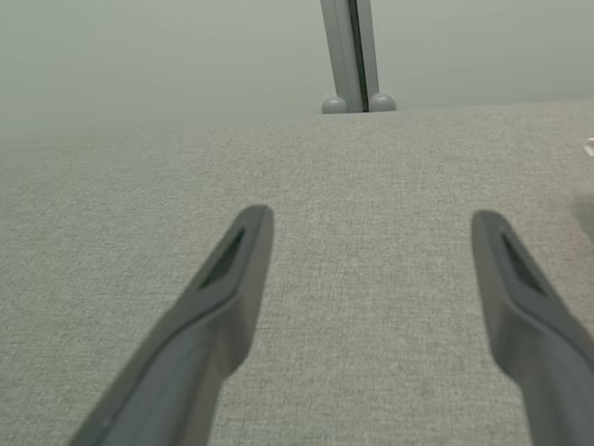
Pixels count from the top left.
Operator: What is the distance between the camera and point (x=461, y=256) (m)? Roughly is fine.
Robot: 0.26 m
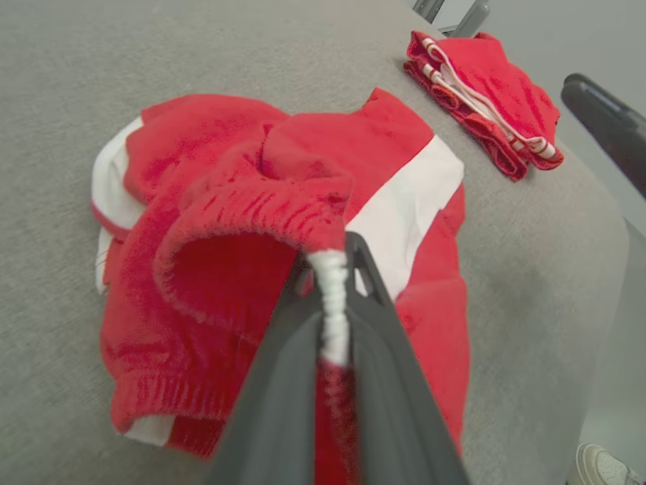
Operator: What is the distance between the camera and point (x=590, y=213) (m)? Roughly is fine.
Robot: 0.40 m
